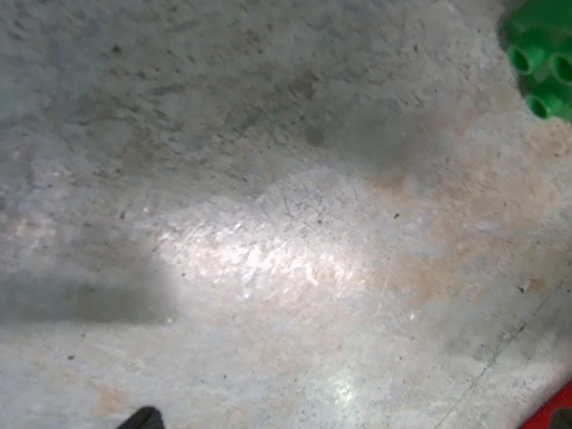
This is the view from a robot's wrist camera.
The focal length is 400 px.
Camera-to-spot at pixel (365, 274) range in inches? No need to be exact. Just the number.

5

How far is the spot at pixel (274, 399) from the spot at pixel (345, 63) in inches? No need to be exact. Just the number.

4

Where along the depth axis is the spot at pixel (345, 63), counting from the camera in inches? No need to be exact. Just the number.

4

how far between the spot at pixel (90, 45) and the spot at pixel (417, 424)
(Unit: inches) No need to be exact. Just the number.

7

